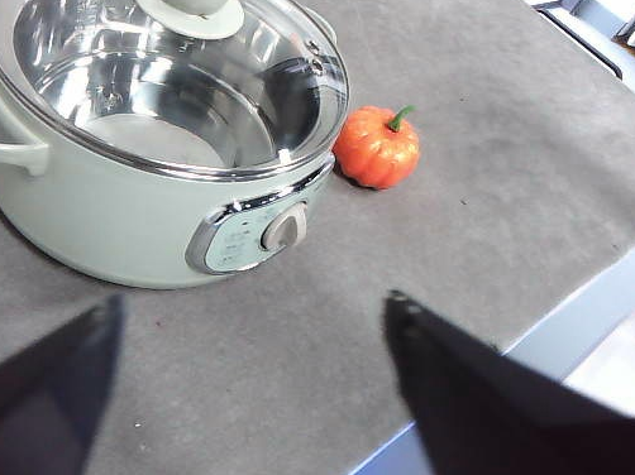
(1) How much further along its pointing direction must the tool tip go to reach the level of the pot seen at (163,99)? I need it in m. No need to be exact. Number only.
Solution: 0.39
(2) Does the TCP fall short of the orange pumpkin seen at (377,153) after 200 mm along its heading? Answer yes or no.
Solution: yes
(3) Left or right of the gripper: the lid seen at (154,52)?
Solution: left
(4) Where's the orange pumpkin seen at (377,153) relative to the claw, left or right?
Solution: right
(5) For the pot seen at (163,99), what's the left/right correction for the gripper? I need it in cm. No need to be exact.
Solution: left by 8
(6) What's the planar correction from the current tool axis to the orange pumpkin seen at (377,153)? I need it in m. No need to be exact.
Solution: right by 0.11, down by 0.08
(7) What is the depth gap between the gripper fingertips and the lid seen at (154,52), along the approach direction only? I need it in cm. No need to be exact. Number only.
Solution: 37
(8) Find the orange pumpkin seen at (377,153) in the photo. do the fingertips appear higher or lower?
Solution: lower
